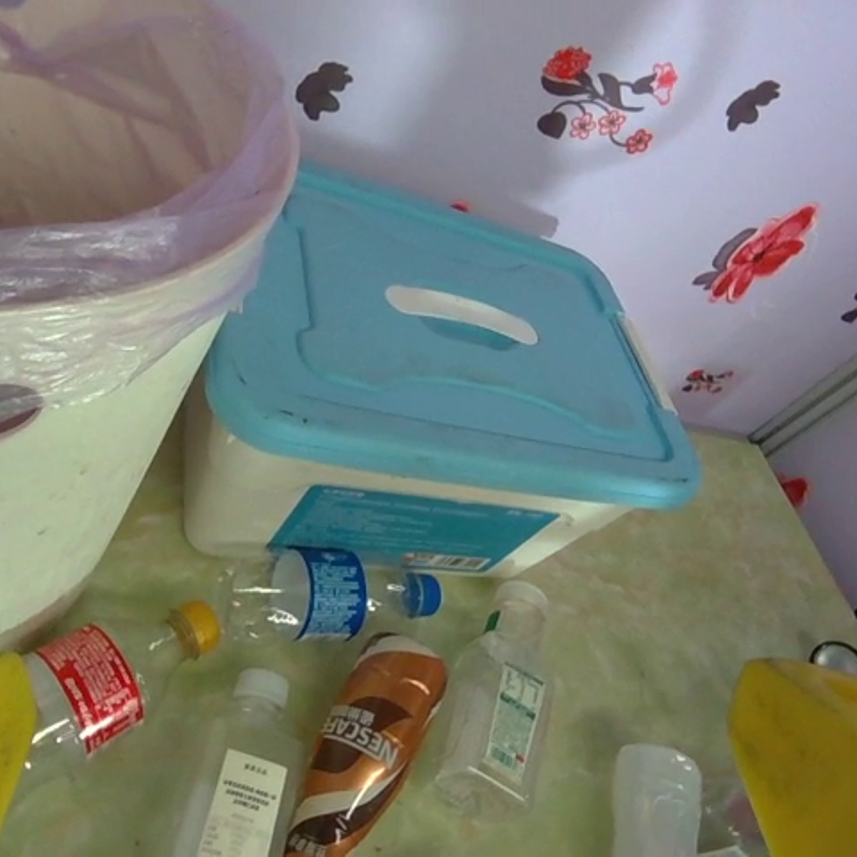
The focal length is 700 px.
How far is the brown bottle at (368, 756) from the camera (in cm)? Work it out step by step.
Physical size ≈ 5.4 cm
Endpoints: (320, 735), (408, 774)
Size in pixels = √((408 - 320)² + (774 - 735)²) = 96 px
Depth = focal length × physical size / size in pixels = 700 × 5.4 / 96 = 39.4 cm
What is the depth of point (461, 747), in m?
0.416
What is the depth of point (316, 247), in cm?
42.8
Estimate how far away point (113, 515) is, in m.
0.320
